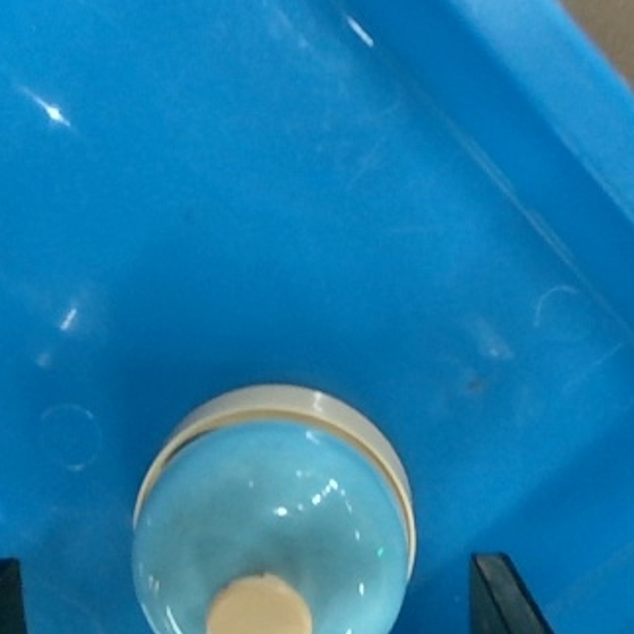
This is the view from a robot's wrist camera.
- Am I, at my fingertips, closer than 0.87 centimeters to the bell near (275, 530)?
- No
